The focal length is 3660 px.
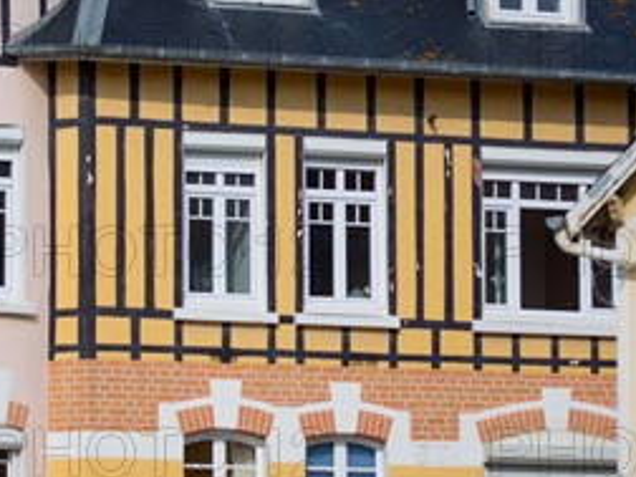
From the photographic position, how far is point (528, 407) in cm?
3525

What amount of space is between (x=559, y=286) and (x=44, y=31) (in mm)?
5710

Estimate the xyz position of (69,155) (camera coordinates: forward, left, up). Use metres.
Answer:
(34.20, 2.32, 0.78)

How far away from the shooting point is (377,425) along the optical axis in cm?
3474

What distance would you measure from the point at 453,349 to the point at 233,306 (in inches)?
87.4

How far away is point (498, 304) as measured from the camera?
3564 centimetres

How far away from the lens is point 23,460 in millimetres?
33752

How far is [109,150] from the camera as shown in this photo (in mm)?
34240

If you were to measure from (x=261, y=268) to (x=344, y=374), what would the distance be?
128 centimetres

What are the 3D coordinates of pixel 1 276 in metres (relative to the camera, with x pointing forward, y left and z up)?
(34.16, 2.96, -0.35)

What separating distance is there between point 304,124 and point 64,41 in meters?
2.52

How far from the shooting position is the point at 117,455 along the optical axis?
33805mm

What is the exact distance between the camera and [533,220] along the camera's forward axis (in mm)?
35665

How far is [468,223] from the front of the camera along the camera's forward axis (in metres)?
35.4

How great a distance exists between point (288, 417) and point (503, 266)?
280cm

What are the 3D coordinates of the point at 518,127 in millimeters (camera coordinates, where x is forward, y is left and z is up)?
(35525, -1942, 1074)

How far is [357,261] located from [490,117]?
192cm

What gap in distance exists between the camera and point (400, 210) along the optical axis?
3517cm
